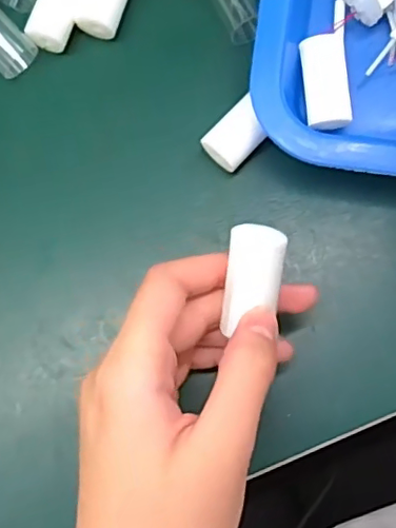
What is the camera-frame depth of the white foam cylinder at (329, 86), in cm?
28.3
